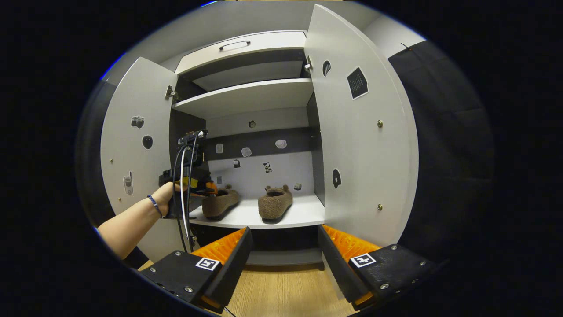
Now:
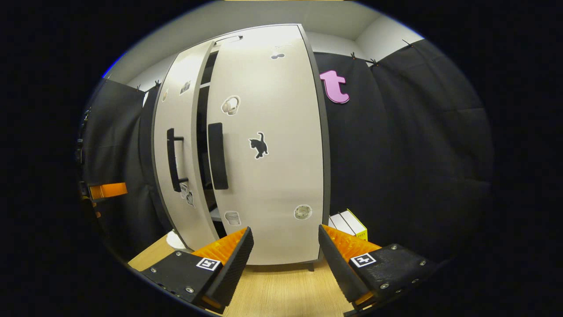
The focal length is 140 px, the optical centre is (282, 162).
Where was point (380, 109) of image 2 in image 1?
hidden
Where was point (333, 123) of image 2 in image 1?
hidden
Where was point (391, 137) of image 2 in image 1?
hidden
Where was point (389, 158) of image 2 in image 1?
hidden
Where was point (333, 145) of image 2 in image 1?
hidden
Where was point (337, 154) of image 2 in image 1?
hidden
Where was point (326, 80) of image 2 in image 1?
hidden
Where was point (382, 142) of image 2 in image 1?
hidden
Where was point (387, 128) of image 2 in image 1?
hidden
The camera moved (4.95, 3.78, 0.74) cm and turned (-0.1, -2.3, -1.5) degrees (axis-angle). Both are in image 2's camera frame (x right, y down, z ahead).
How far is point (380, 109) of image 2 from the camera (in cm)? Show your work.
Same point in image 1: hidden, so can't triangulate
Depth by eye ≈ 70.3 cm
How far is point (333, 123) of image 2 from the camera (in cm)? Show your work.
Same point in image 1: hidden, so can't triangulate
Depth by eye ≈ 77.0 cm
